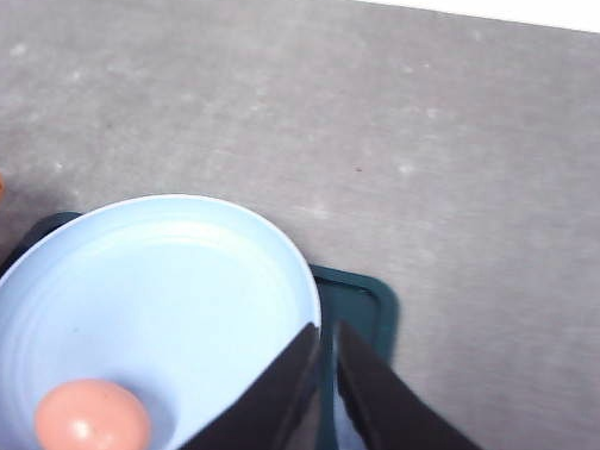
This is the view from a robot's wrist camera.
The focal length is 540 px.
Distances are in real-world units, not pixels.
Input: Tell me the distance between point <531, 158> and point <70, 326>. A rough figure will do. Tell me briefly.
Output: Straight line: 39 cm.
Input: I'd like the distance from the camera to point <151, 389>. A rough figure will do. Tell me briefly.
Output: Roughly 32 cm.
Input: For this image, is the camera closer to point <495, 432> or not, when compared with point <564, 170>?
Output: yes
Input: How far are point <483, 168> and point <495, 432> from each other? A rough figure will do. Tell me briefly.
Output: Around 23 cm.
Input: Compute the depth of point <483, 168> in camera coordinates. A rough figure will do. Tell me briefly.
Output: Somewhere near 46 cm.
